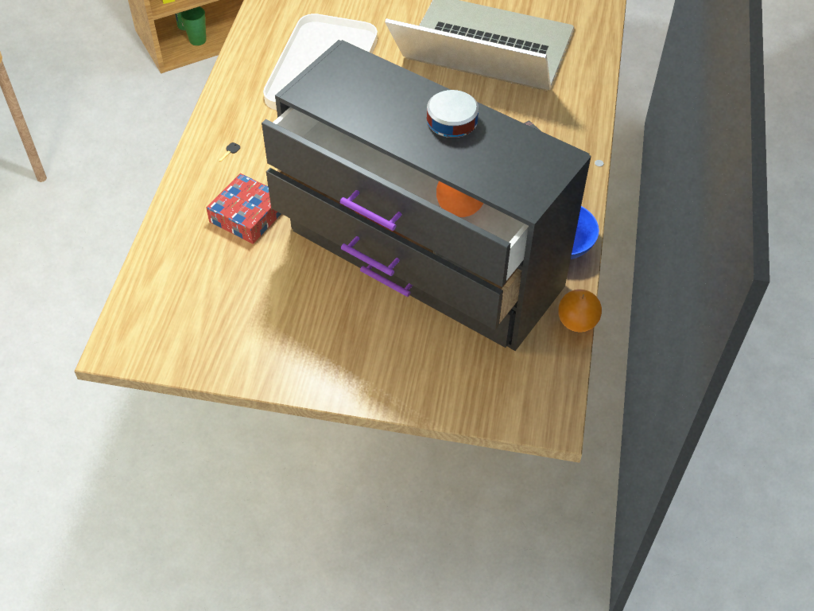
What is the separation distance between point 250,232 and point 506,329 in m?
0.535

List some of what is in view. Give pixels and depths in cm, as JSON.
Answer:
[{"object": "can", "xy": [452, 114], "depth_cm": 170.8}, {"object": "laptop", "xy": [483, 52], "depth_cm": 216.4}]

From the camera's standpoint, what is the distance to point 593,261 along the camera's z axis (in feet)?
6.591

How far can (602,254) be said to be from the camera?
2.871 m

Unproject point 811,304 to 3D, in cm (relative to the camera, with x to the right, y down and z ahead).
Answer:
(106.8, -0.3, 277.2)

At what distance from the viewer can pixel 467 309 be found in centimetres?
176.5

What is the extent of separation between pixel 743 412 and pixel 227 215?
4.471 feet

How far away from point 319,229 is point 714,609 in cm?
120.5

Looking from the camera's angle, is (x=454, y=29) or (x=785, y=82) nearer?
(x=454, y=29)

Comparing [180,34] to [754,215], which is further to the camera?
[180,34]

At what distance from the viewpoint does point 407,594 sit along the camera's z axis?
2.283m

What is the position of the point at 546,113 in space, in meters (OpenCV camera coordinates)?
(0.300, -0.413, 2.260)

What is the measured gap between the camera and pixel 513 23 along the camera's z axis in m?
2.426

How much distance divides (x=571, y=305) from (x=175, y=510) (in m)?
1.089

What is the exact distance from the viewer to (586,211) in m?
2.024

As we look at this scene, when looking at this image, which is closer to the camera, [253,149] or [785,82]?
[253,149]

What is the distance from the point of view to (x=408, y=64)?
2.354 meters

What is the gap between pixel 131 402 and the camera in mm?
2576
